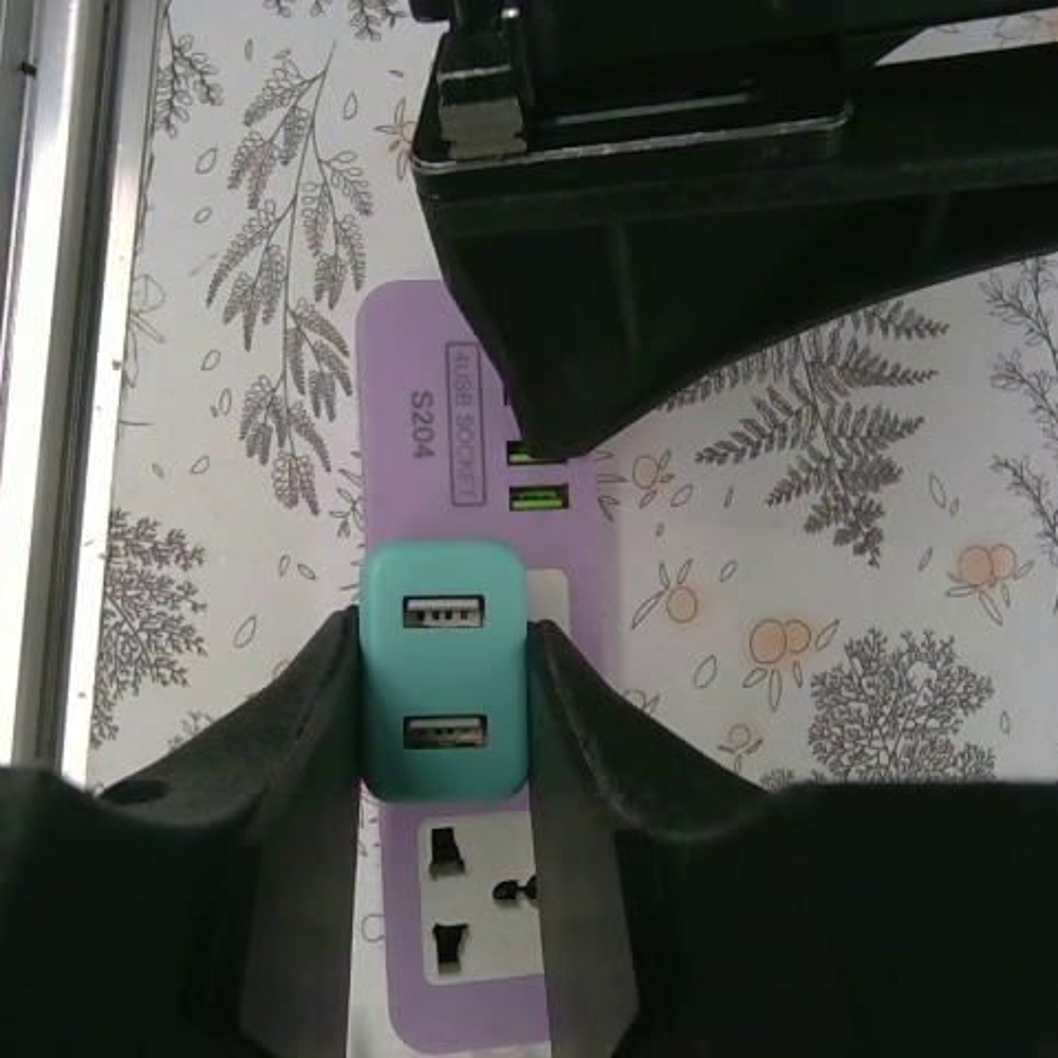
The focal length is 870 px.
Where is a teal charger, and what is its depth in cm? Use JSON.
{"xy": [444, 611], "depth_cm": 13.2}
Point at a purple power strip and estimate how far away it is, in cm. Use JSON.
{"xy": [439, 424], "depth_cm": 17.7}
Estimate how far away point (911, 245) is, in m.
0.110
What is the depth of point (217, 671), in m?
0.202
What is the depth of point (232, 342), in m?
0.205
